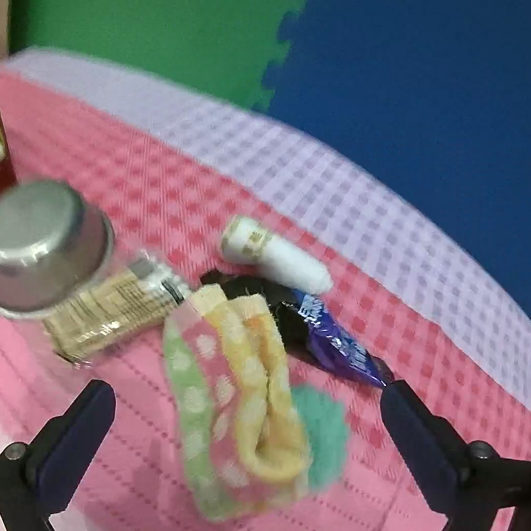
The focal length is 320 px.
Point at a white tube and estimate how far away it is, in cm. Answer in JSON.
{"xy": [276, 253], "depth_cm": 20.8}
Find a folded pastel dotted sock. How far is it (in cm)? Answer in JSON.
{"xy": [230, 400], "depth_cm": 15.7}
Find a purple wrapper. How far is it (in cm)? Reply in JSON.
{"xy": [332, 343], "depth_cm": 20.7}
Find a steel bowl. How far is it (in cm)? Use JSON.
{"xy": [44, 245], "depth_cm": 17.9}
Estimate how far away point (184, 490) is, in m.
0.161
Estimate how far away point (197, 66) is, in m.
0.382
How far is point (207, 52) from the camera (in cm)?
36.1
